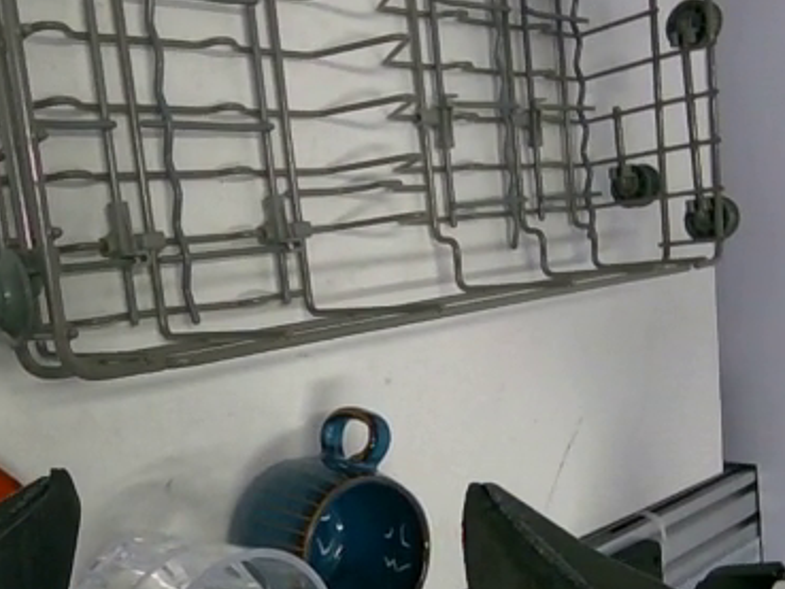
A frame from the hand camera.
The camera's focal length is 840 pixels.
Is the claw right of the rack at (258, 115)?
Yes

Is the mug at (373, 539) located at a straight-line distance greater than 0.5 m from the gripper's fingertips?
No

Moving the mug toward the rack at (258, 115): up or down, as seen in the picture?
Up

